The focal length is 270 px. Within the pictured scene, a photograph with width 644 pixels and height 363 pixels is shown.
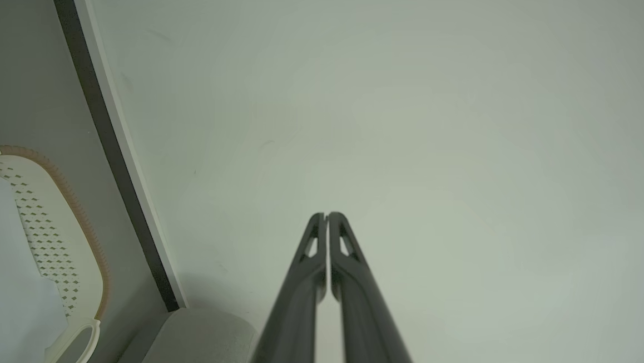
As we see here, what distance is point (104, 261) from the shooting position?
0.42m

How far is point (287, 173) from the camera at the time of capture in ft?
2.10

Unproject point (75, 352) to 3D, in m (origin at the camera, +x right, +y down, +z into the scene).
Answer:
(-0.494, 0.341, 0.494)

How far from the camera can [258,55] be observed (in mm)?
534

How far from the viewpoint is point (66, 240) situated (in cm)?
39.7

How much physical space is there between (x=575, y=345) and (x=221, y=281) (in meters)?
1.21

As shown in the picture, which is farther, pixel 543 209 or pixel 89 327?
pixel 543 209

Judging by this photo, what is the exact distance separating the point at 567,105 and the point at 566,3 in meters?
0.19

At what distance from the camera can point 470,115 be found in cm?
57.7

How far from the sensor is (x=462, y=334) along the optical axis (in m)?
0.87

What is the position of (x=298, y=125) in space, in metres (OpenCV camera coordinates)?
(-0.049, -0.119, 0.591)

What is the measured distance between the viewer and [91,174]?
0.58m

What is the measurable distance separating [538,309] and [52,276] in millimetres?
1219

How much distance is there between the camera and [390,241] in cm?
72.0

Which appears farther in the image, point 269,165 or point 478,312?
point 478,312

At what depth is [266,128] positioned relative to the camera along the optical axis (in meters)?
0.59

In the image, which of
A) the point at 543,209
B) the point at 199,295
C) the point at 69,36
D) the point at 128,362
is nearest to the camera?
the point at 69,36

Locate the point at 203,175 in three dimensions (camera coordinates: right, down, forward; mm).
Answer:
(-280, -14, 644)

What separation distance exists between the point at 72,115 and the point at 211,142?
27.1 cm

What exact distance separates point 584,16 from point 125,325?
121.0 cm

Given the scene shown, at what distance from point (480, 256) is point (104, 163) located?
98.1 centimetres

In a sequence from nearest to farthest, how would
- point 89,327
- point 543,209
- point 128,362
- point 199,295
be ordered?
point 89,327 < point 128,362 < point 543,209 < point 199,295

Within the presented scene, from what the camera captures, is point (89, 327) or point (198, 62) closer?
point (89, 327)
